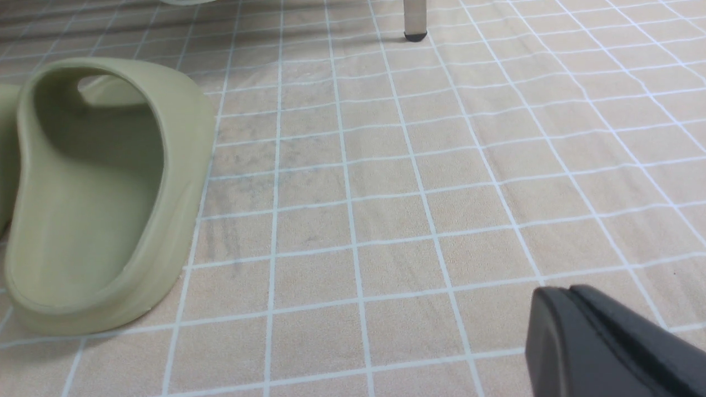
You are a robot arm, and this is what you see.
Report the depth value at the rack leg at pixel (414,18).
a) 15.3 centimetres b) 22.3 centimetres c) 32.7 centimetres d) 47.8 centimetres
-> d
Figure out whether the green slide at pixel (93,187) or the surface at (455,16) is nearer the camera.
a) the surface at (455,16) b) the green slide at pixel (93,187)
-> b
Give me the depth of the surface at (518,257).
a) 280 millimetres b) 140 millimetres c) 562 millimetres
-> a
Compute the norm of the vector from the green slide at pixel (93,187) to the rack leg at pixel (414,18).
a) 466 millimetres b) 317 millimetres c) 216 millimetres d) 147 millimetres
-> b
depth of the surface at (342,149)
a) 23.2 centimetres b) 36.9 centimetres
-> b
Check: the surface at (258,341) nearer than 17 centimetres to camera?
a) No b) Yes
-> a
